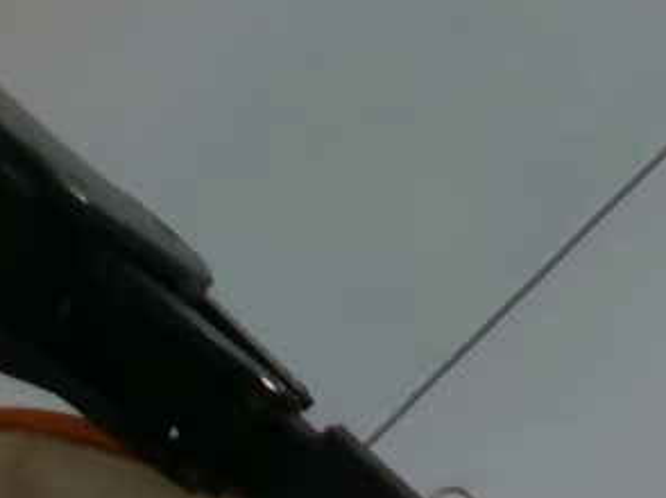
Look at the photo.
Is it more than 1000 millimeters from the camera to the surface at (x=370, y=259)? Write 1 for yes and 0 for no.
0
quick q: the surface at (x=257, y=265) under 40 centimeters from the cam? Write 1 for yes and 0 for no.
0
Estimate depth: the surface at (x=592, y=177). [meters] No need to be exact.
0.65
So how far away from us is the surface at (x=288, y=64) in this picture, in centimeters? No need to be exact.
74
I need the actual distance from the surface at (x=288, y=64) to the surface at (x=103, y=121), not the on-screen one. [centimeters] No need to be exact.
10
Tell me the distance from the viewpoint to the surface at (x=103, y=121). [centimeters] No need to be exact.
75
